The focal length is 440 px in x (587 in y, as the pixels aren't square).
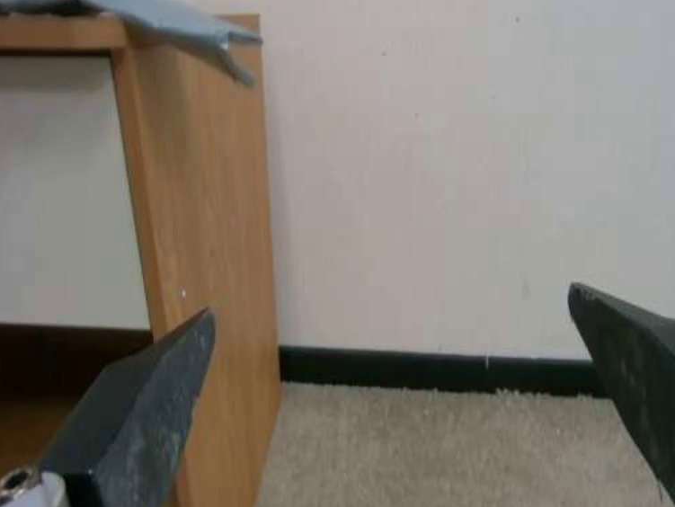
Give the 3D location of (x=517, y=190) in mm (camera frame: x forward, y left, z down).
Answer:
(664, -280, -74)

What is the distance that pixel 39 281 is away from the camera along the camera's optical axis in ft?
1.154

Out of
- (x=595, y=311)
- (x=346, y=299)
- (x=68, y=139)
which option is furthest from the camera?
(x=346, y=299)

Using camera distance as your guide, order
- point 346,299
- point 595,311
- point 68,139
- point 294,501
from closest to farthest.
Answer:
point 595,311 → point 68,139 → point 294,501 → point 346,299

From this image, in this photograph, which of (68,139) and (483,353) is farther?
(483,353)

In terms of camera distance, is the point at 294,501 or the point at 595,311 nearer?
the point at 595,311

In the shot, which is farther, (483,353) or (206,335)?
(483,353)

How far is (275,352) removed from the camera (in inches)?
27.64

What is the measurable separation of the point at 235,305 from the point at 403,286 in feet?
1.039

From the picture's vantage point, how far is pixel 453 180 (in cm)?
66.5

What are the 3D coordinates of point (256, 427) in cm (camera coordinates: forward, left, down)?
(60.0, 10.9, 17.8)

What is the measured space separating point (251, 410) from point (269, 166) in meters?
0.272

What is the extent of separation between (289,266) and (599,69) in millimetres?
512

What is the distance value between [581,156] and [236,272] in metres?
0.519

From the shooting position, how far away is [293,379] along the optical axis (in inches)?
30.77

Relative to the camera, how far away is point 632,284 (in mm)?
699

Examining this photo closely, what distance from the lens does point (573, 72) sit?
1.994 feet

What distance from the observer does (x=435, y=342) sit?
756 mm

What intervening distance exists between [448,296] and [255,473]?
36.7 centimetres

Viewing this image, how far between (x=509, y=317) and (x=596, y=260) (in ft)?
0.508

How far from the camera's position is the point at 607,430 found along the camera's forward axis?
68.4 centimetres

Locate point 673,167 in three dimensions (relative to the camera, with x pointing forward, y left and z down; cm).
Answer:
(63.8, -51.5, -9.9)

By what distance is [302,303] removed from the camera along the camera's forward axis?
2.446ft
